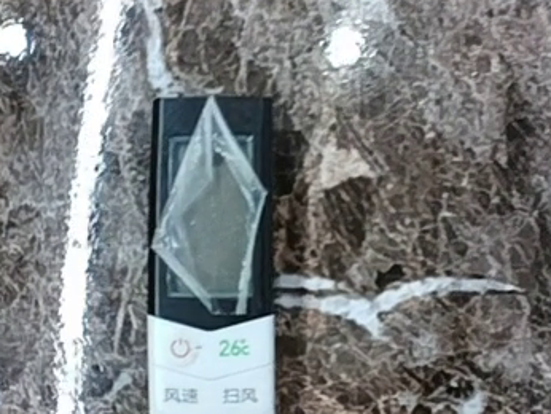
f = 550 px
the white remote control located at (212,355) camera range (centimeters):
11.6
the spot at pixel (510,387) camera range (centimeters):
14.3
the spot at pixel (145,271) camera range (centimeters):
14.4
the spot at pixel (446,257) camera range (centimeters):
14.8
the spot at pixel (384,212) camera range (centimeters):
14.9
